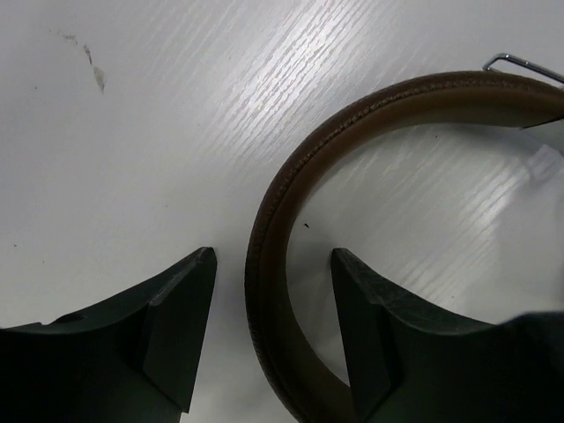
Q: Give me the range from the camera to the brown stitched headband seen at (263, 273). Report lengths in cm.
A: 11.7 centimeters
